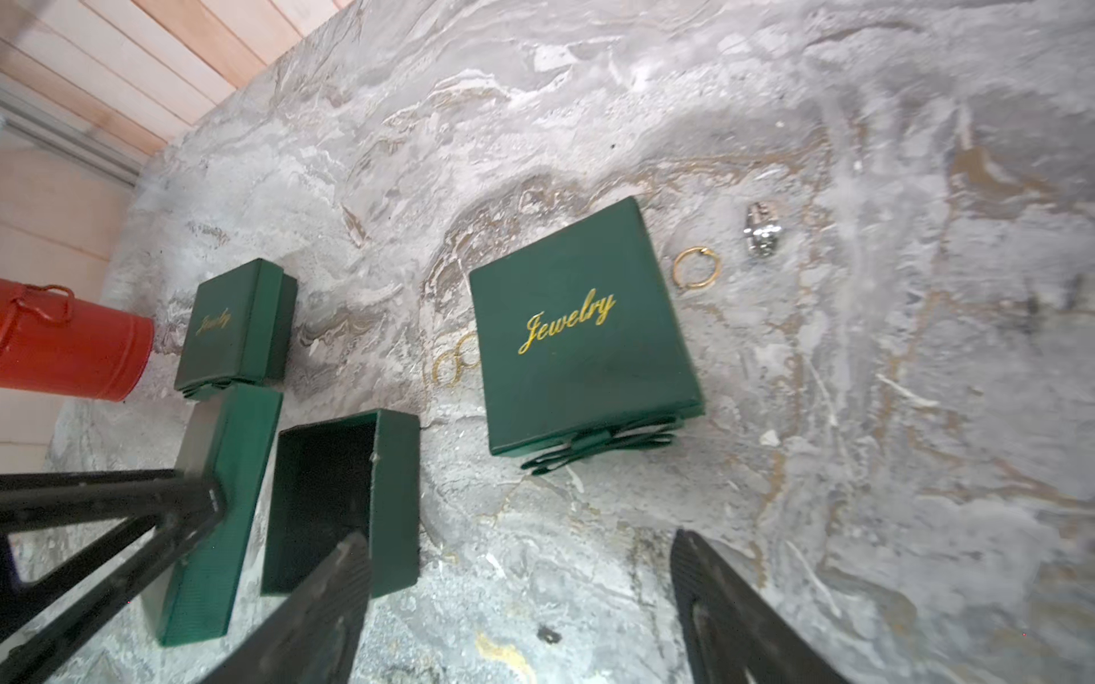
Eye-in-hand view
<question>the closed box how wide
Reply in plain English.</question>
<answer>8.5 cm</answer>
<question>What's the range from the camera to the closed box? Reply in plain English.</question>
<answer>Estimated at 15.9 cm.</answer>
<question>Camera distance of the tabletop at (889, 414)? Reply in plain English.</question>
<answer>I'd say 13.6 cm.</answer>
